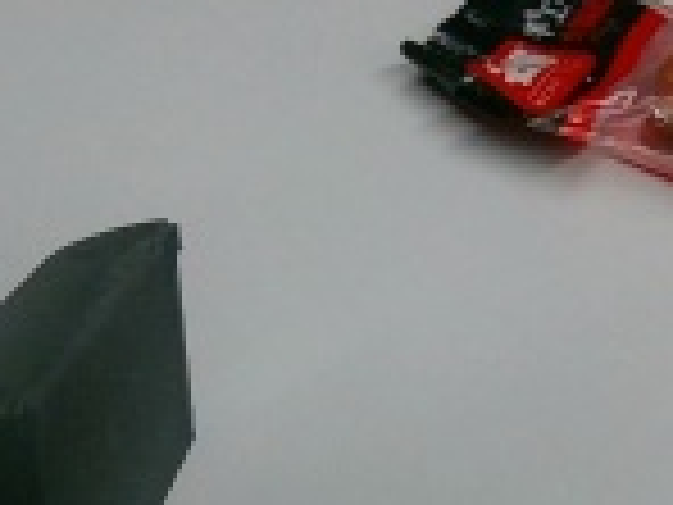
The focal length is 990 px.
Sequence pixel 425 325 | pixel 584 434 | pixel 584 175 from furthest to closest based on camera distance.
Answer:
1. pixel 584 175
2. pixel 425 325
3. pixel 584 434

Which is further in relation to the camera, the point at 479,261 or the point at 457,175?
the point at 457,175

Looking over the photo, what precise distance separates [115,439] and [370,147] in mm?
225

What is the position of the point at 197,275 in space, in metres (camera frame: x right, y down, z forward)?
(-0.035, 0.006, 0.263)

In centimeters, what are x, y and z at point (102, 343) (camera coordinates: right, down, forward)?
(-1.9, 0.8, 8.6)

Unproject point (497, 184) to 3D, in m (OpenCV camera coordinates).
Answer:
(0.049, -0.020, 0.295)

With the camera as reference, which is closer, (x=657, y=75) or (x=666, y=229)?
(x=666, y=229)

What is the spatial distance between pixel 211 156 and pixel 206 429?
96mm

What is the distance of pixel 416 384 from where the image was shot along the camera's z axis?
24.1 cm

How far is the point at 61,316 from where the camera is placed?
87 mm

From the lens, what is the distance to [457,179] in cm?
29.5

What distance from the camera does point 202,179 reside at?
0.29m

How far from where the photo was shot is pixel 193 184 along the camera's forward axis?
0.29 m

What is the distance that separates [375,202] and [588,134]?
7.0 centimetres

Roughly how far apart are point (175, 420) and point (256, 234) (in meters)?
0.18

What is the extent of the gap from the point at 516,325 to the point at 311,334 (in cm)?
5.4

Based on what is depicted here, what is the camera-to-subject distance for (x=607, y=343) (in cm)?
25.2

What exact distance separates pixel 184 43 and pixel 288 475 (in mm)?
169

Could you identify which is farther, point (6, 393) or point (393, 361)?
point (393, 361)

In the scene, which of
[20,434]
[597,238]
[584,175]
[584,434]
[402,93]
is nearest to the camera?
[20,434]

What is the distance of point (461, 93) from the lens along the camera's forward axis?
30.4 cm

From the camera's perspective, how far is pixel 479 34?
1.114 feet

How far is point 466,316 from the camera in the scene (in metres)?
0.26
